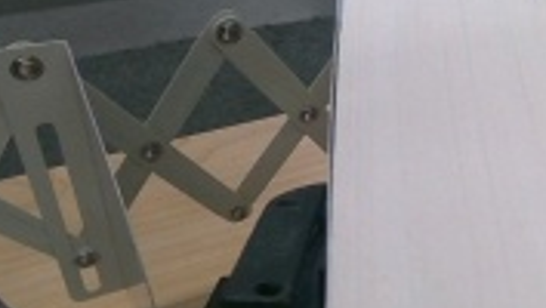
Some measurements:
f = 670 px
In camera coordinates, the spot at 38,198 has a depth of 27 centimetres.
In camera coordinates, the spot at 32,7 has a depth of 165 centimetres.
In camera coordinates, the spot at 479,180 has a depth of 9 centimetres.
In camera coordinates, the spot at 149,44 has a depth of 156 centimetres.
In camera coordinates, the spot at 131,177 has a depth of 28 centimetres.
